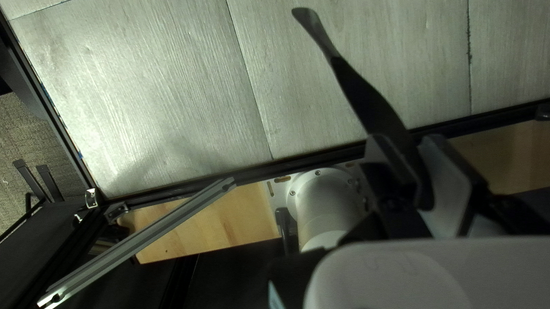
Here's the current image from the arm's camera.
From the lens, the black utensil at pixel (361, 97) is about 18.4 centimetres away.
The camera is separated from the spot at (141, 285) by 102.7 centimetres.
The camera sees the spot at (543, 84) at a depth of 52.3 centimetres.
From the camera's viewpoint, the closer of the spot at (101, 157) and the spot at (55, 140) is the spot at (101, 157).
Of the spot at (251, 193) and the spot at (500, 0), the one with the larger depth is the spot at (251, 193).
